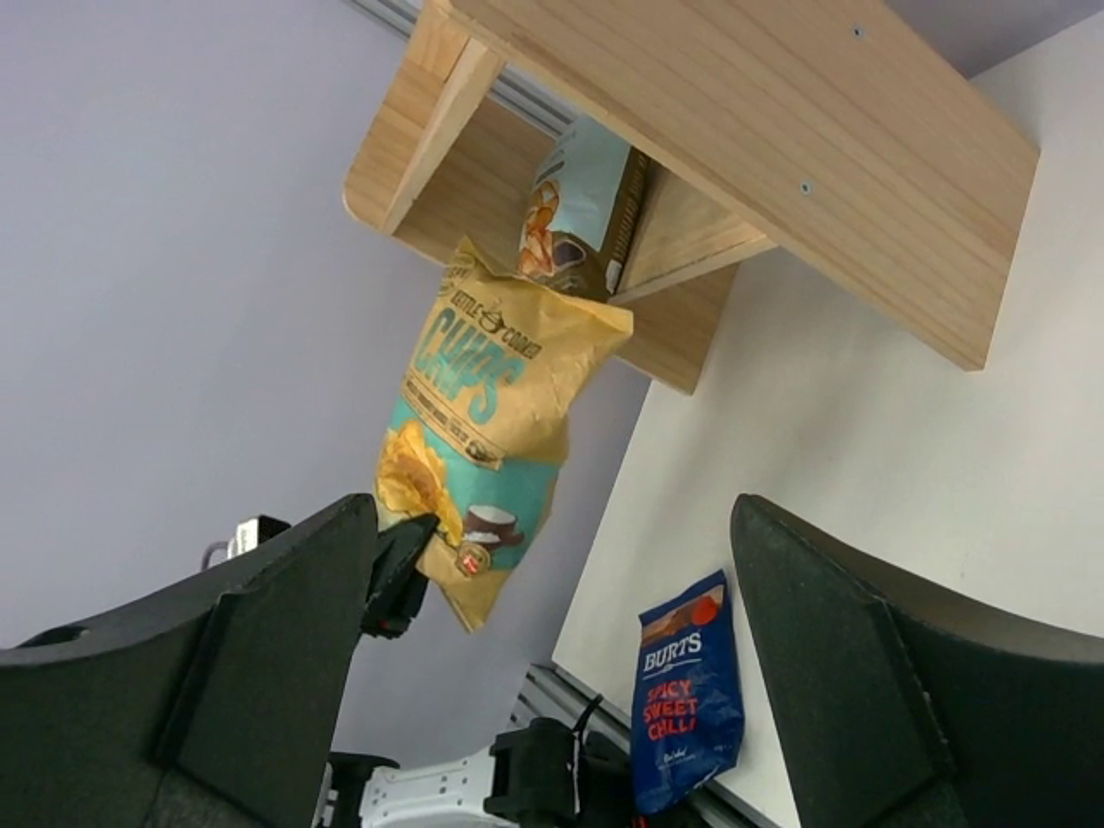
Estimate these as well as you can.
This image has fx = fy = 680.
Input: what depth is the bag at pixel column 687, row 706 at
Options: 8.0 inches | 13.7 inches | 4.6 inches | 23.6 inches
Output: 23.6 inches
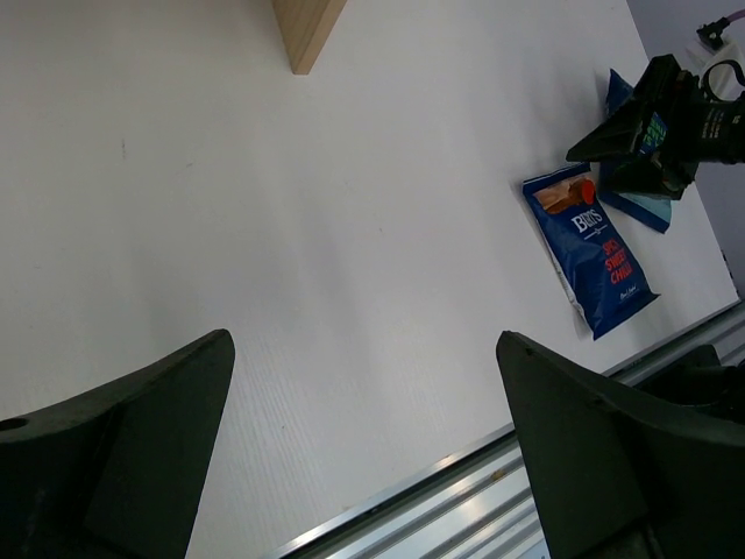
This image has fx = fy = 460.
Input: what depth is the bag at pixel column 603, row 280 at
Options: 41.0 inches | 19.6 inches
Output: 19.6 inches
